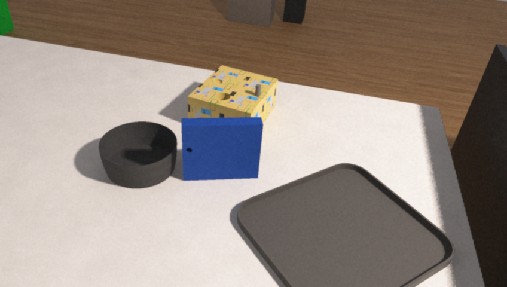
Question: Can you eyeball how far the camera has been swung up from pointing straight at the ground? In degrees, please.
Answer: 54

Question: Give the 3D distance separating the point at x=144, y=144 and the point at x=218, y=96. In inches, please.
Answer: 7.1

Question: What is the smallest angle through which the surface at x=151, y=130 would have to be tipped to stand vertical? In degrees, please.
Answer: 4

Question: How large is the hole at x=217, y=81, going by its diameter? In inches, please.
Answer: 0.9

